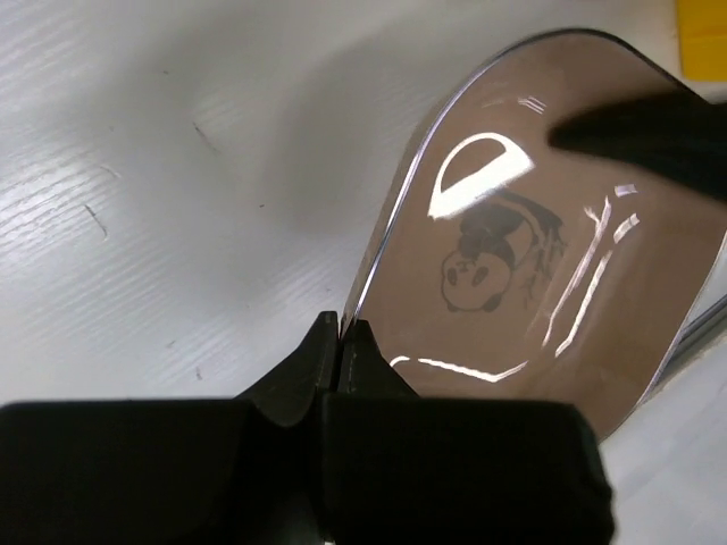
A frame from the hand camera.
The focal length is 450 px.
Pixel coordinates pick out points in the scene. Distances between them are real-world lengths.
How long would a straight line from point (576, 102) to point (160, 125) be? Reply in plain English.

0.179 m or so.

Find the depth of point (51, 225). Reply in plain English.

Around 0.204 m.

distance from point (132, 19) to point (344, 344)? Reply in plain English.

Best guess: 0.175 m.

